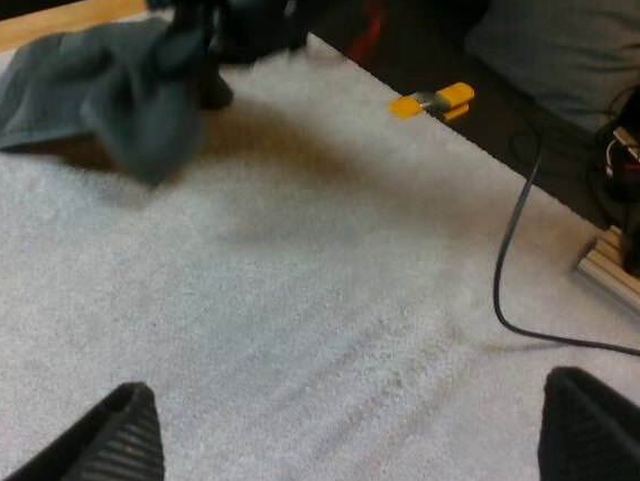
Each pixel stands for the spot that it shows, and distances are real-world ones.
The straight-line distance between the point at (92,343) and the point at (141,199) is 14.7 centimeters.
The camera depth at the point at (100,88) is 55.6 centimeters.
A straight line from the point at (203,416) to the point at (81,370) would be 8.6 centimeters long.
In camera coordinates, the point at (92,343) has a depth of 46.8 centimeters.
